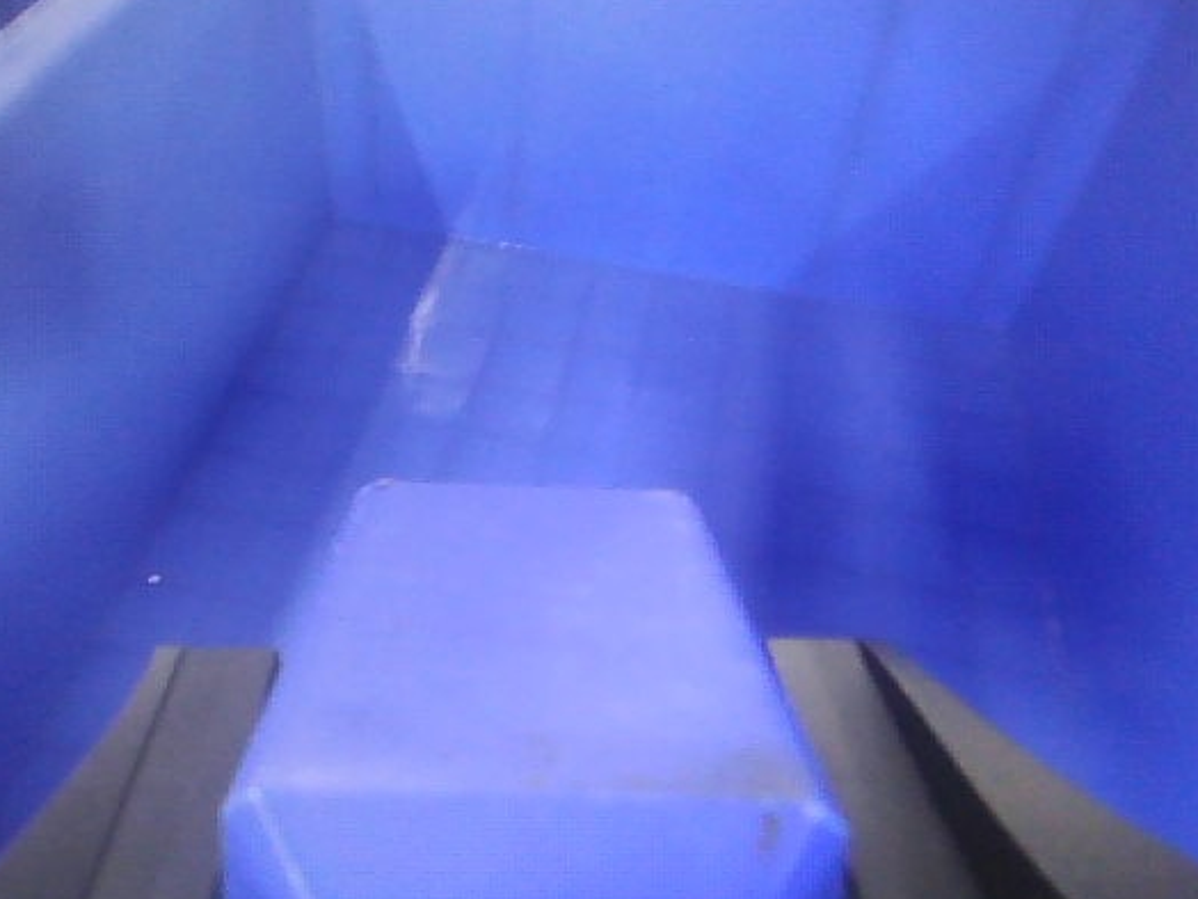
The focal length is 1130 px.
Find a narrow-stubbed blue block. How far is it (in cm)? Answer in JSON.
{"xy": [529, 781], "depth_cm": 7.6}
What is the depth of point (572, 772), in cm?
7.7
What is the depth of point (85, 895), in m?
0.076
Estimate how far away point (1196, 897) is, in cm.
8.6
